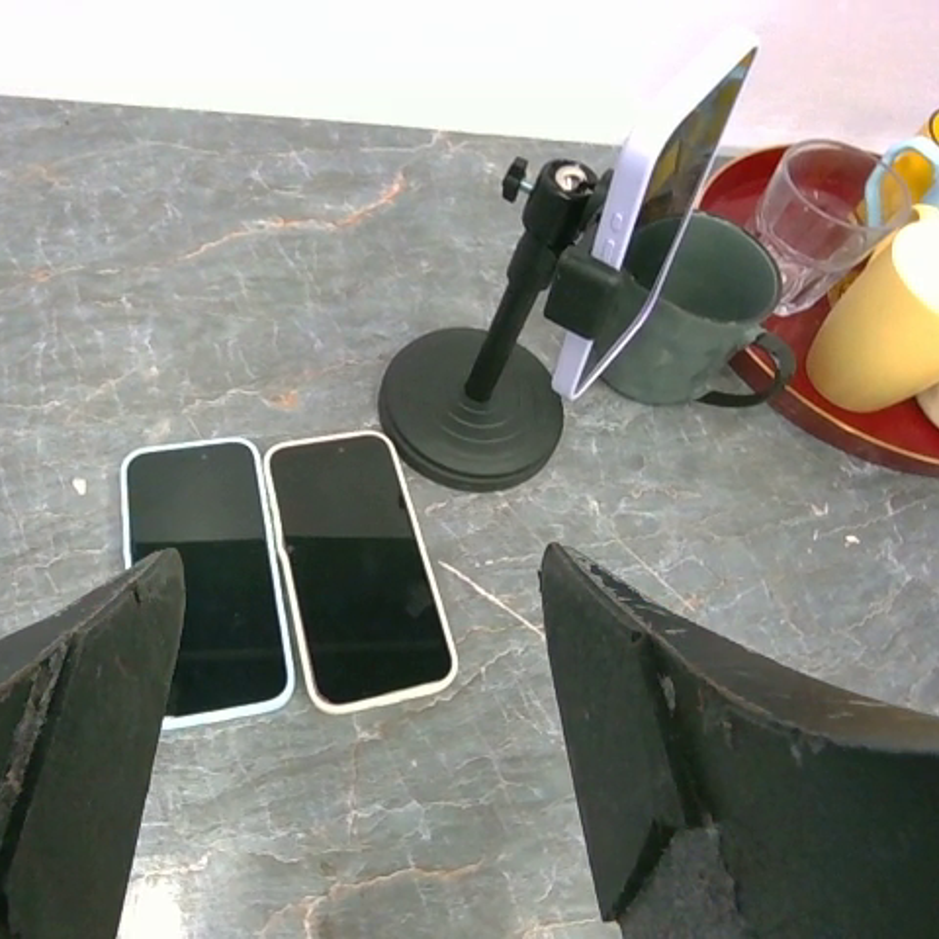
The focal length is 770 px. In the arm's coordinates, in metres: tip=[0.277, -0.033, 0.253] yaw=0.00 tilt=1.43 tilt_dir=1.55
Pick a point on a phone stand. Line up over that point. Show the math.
Phone stand: pixel (470, 409)
Spot straight below the gripper: (310, 785)
Error right in the picture ≈ 0.085 m
Error up in the picture ≈ 0.202 m
Picture right, in the arm's axes = (cos(yaw), sin(yaw)) = (cos(0.00), sin(0.00)) = (1.000, 0.000)
Picture up, in the arm's axes = (-sin(yaw), cos(yaw)) = (0.000, 1.000)
Move = error right * picture right + error up * picture up = 0.085 * (1.000, 0.000) + 0.202 * (0.000, 1.000) = (0.085, 0.202) m
Target = tip + move = (0.277, -0.033) + (0.085, 0.202) = (0.362, 0.169) m
Distance to move = sqrt(0.085^2 + 0.202^2) = 0.219 m
Lined up already (within 0.02 m)? 0.219 >= 0.02, so no
